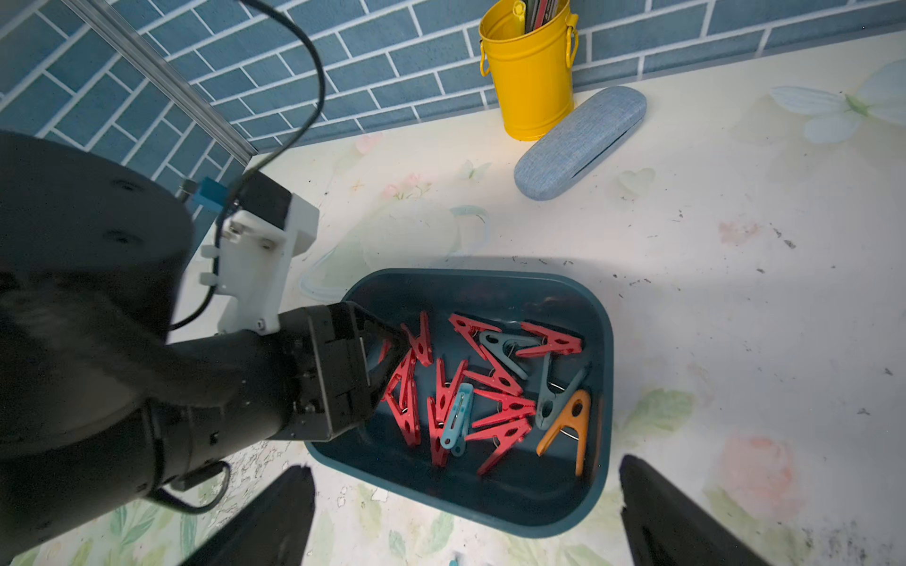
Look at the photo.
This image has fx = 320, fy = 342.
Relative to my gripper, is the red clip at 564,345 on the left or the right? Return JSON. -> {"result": "right"}
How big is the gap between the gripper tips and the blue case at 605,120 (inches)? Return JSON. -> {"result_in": 14.6}
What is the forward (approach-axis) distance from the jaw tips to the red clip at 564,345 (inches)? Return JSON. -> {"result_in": 6.7}
